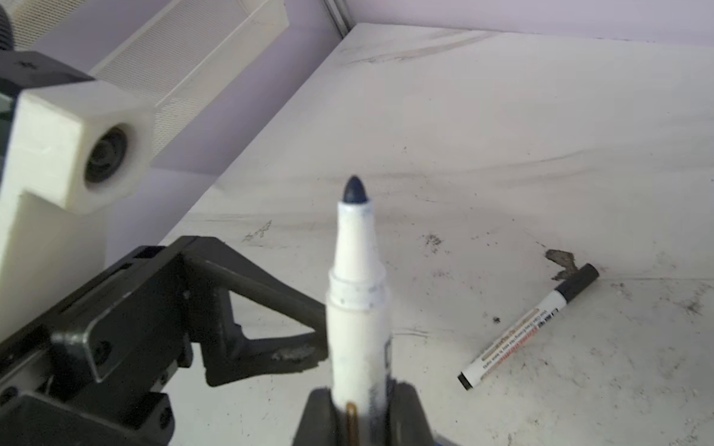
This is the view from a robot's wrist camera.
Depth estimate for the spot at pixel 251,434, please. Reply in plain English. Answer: From where the picture was taken, the spot at pixel 251,434 is about 0.402 metres away.
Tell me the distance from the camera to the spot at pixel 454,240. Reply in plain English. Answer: Looking through the camera, the spot at pixel 454,240 is about 0.411 metres away.
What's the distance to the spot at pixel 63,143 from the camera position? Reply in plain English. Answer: The distance between the lens and the spot at pixel 63,143 is 0.106 metres.
